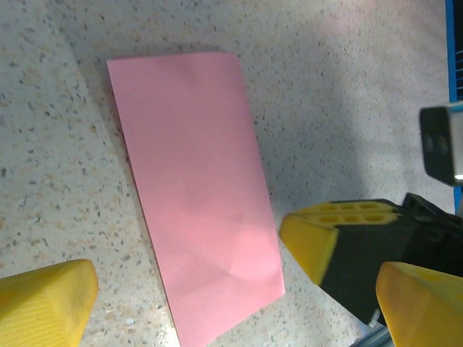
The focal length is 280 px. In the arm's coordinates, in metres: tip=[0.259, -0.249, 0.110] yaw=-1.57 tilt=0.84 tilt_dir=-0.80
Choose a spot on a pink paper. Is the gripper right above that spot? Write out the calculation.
Pink paper: pixel (187, 121)
Going straight down, the gripper lands at: (134, 238)
Offset right in the picture ~ 0.034 m
Offset up in the picture ~ 0.078 m
Picture right, in the arm's axes = (cos(yaw), sin(yaw)) = (cos(-1.57), sin(-1.57)) = (0.001, -1.000)
Picture up, in the arm's axes = (-sin(yaw), cos(yaw)) = (1.000, 0.001)
Move = offset right * picture right + offset up * picture up = 0.034 * (0.001, -1.000) + 0.078 * (1.000, 0.001) = (0.078, -0.034) m
Goal = tip + move = (0.259, -0.249) + (0.078, -0.034) = (0.337, -0.283) m
Distance to move = sqrt(0.078**2 + (-0.034)**2) = 0.085 m
Lined up (within 0.02 m)? 0.085 >= 0.02, so no
